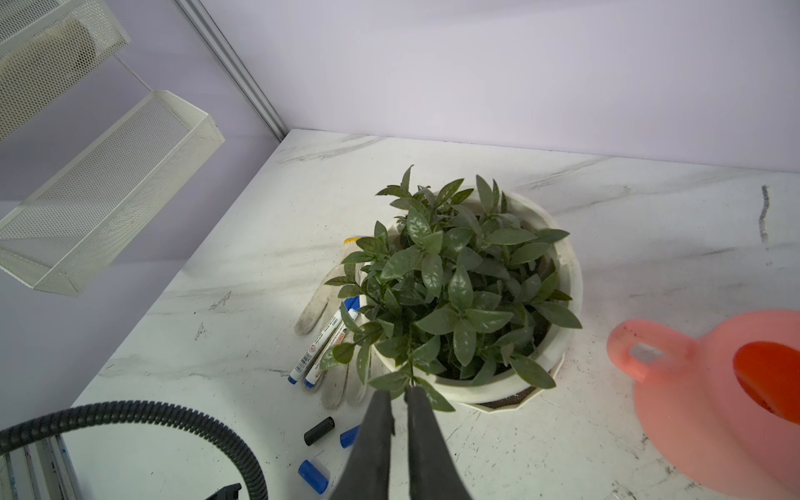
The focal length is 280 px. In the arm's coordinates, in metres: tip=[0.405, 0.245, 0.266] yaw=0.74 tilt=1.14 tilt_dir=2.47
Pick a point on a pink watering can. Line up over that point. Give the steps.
Pink watering can: pixel (713, 390)
Spot straight below the gripper: (473, 444)
Error right in the image ≈ 0.150 m
Error up in the image ≈ 0.015 m
Image right, in the arm's axes = (cos(yaw), sin(yaw)) = (cos(0.74), sin(0.74)) = (0.738, 0.674)
Image up, in the arm's axes = (-sin(yaw), cos(yaw)) = (-0.674, 0.738)
Move = error right × image right + error up × image up = 0.150 × (0.738, 0.674) + 0.015 × (-0.674, 0.738) = (0.101, 0.112) m
Target = tip + move = (0.405, 0.245) + (0.101, 0.112) = (0.506, 0.357) m
Length of the move = √(0.101² + 0.112²) = 0.151 m
Lined up before moving (within 0.02 m)? 0.151 ≥ 0.02, so no
